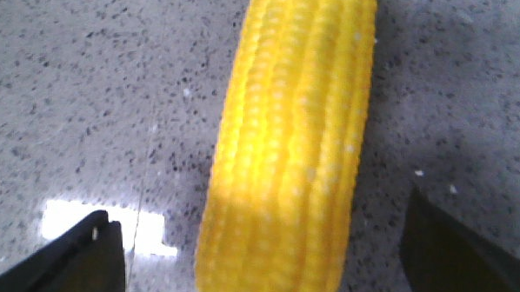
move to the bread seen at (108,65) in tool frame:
Not visible.
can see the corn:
Yes.
